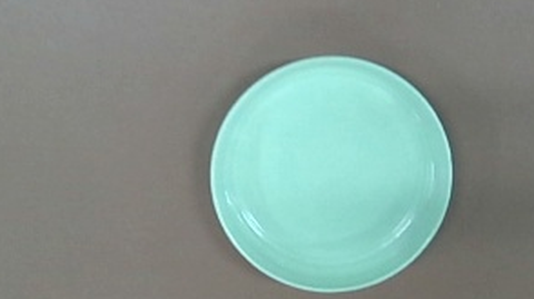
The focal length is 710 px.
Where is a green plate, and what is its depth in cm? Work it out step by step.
Position in the image: (333, 173)
Edges: (209, 174), (453, 174)
Apparent size = 453 - 209 = 244 px
Real size ≈ 20.1 cm
Distance from the camera = focal length * real size / apparent size = 710 * 20.1 / 244 = 58.5 cm
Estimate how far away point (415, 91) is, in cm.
56.7
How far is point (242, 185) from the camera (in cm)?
60.4
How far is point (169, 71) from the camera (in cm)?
59.6
